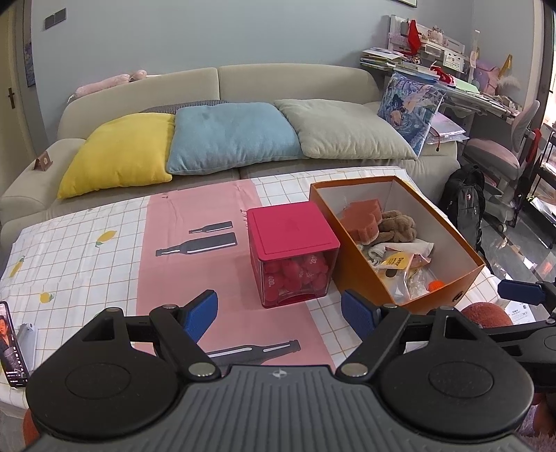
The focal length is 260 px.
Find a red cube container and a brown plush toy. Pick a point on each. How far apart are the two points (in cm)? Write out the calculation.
Red cube container: pixel (294, 247), depth ≈ 35.8 cm
Brown plush toy: pixel (396, 228), depth ≈ 44.1 cm
Difference in the image plane ≈ 19.5 cm
Depth difference = 44.1 - 35.8 = 8.3 cm
Total distance = sqrt(difference in the image plane^2 + depth difference^2) = sqrt(19.5^2 + 8.3^2) = 21.2 cm
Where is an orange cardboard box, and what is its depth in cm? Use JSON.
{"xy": [456, 264], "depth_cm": 39.6}
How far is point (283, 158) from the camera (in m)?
0.79
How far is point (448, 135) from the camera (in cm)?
92.3
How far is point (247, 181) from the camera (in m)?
0.71
